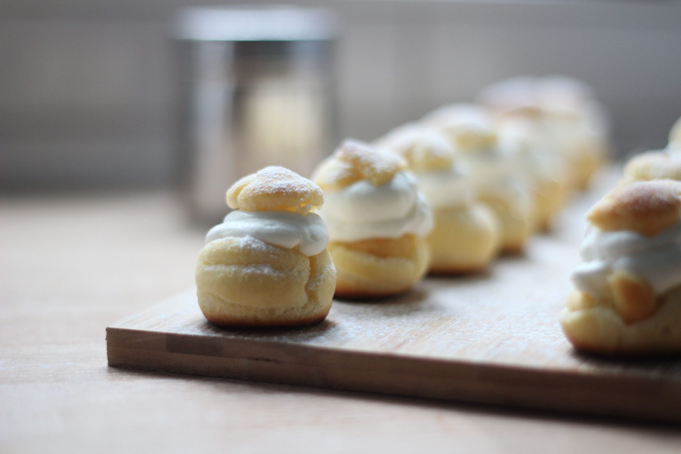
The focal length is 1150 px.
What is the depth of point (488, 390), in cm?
40.3
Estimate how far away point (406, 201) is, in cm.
49.4
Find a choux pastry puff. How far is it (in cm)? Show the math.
Location: (267, 255)
Opposite edges: (250, 326), (287, 169)
Span in pixels = sqrt((287 - 250)^2 + (326 - 169)^2) = 161 px
Actual span: about 6.1 cm
Distance = focal length * actual span / span in pixels = 1150 * 6.1 / 161 = 43.6 cm
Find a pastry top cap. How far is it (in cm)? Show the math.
Location: (274, 192)
Opposite edges: (227, 191), (321, 192)
Span in pixels = sqrt((321 - 227)^2 + (192 - 191)^2) = 94 px
Actual span: about 3.7 cm
Distance = focal length * actual span / span in pixels = 1150 * 3.7 / 94 = 45.3 cm
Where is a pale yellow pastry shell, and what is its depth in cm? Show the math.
Location: (263, 284)
Opposite edges: (196, 278), (333, 289)
Span in pixels = sqrt((333 - 196)^2 + (289 - 278)^2) = 137 px
Actual span: about 5.2 cm
Distance = focal length * actual span / span in pixels = 1150 * 5.2 / 137 = 43.6 cm
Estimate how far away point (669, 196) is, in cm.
41.3
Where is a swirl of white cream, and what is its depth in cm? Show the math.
Location: (275, 230)
Opposite edges: (211, 229), (328, 235)
Span in pixels = sqrt((328 - 211)^2 + (235 - 229)^2) = 117 px
Actual span: about 4.5 cm
Distance = focal length * actual span / span in pixels = 1150 * 4.5 / 117 = 44.2 cm
